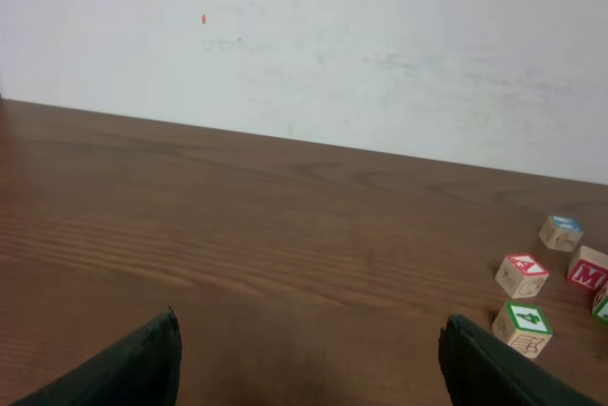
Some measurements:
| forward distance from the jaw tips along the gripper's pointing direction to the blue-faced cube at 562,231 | 292 millimetres |
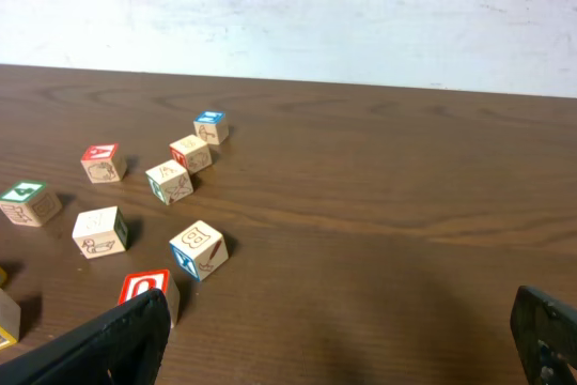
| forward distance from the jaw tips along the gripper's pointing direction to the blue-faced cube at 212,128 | 333 millimetres |
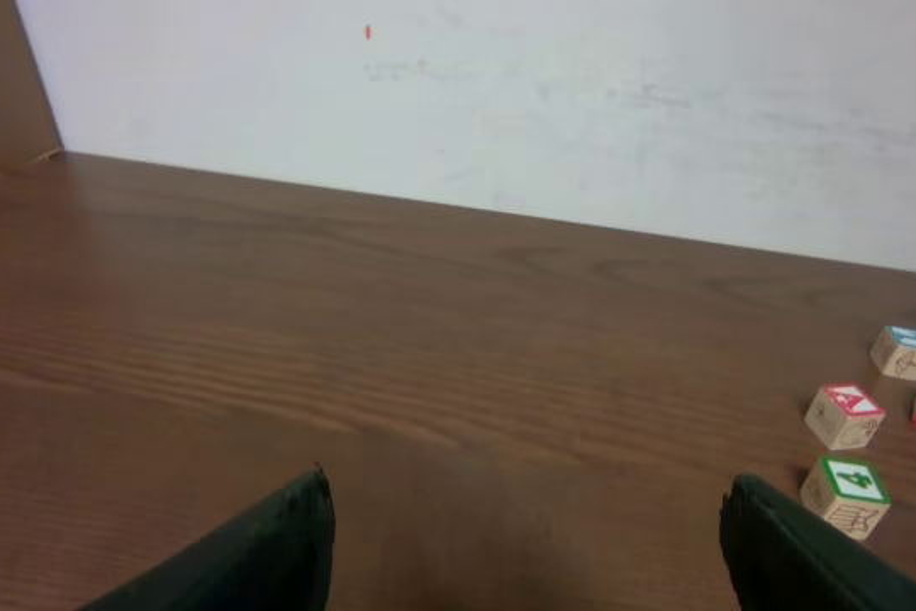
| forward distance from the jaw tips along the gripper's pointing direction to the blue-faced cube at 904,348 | 292 millimetres |
